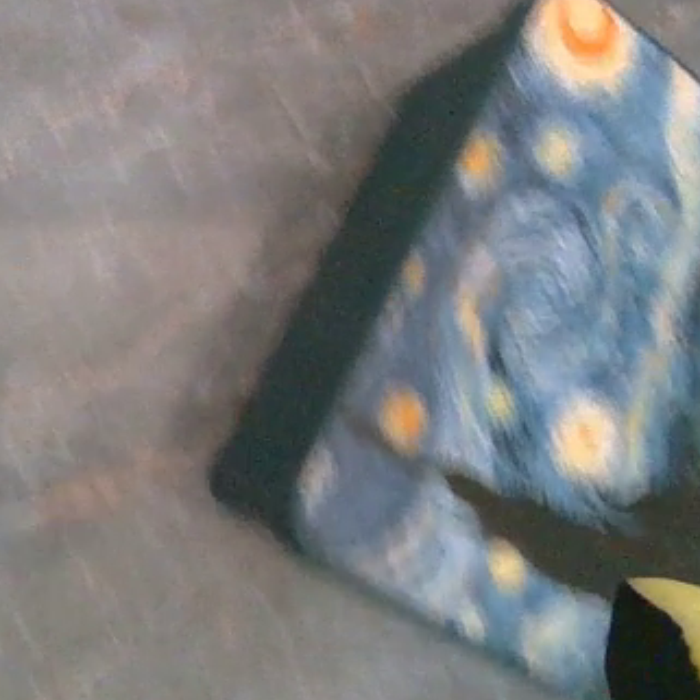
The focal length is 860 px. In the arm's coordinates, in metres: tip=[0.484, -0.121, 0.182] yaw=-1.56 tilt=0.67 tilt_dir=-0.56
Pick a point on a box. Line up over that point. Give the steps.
Box: at (552, 350)
Going straight down, the gripper lands at: (64, 482)
Offset right in the image ≈ 0.112 m
Offset up in the image ≈ 0.035 m
Image right, in the arm's axes = (cos(yaw), sin(yaw)) = (cos(-1.56), sin(-1.56)) = (0.011, -1.000)
Image up, in the arm's axes = (-sin(yaw), cos(yaw)) = (1.000, 0.011)
Move = offset right × image right + offset up × image up = 0.112 × (0.011, -1.000) + 0.035 × (1.000, 0.011) = (0.036, -0.112) m
Goal = tip + move = (0.484, -0.121) + (0.036, -0.112) = (0.520, -0.233) m
Length of the move = √(0.036² + (-0.112)²) = 0.118 m
Lined up before the move (within 0.02 m)? 0.118 ≥ 0.02, so no
